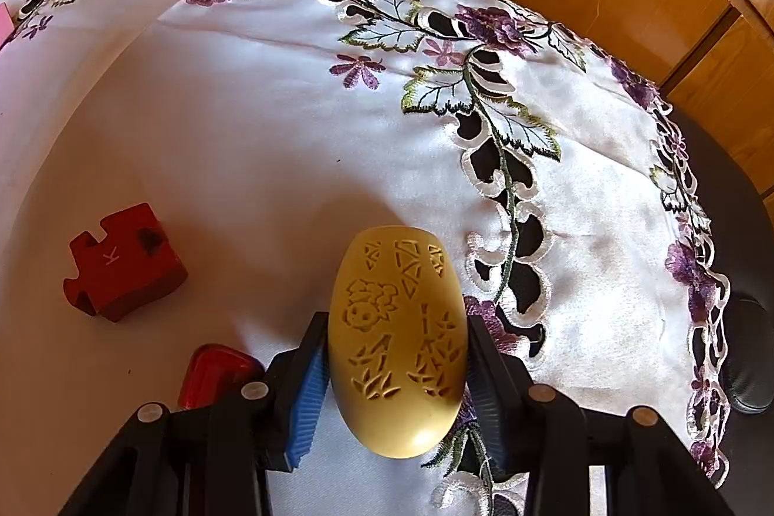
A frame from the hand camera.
Query: If this shot were displayed mirrored, like a selfie preview, is the red puzzle block at (x=129, y=269) on the left or right of the yellow egg at (x=397, y=327)?
Result: right
Query: If the yellow egg at (x=397, y=327) were spun around to face directly toward the red puzzle block at (x=129, y=269), which side of the picture would it be facing, left or right?
Result: left
